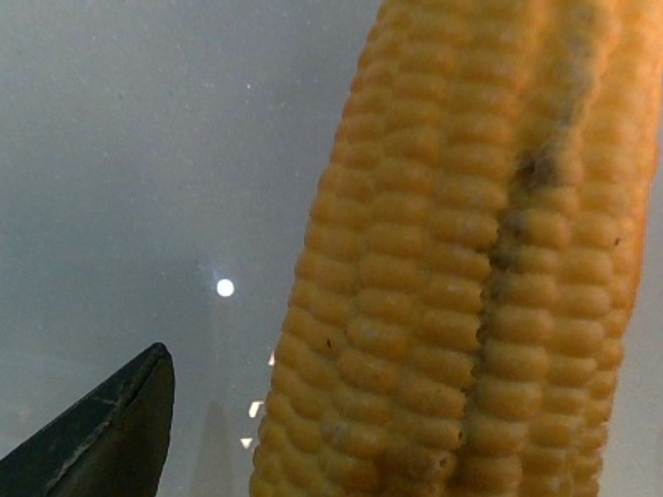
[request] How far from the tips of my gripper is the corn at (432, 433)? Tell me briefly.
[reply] 1.2 in away.
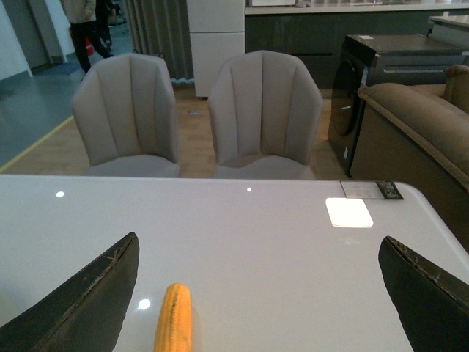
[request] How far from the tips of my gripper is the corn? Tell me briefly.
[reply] 12.6 in away.
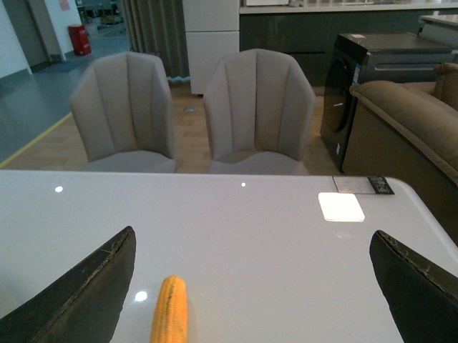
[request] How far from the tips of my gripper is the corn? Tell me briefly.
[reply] 12.6 in away.
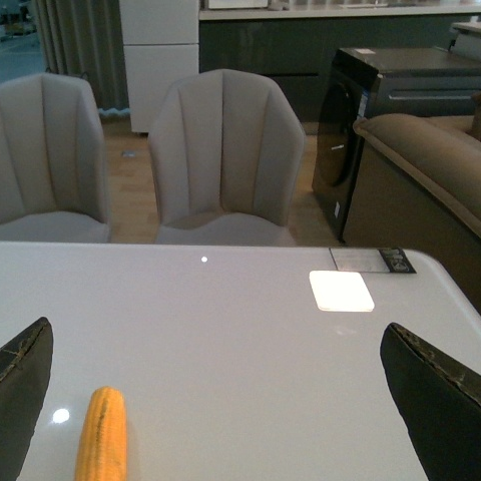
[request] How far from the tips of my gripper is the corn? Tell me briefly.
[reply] 12.8 in away.
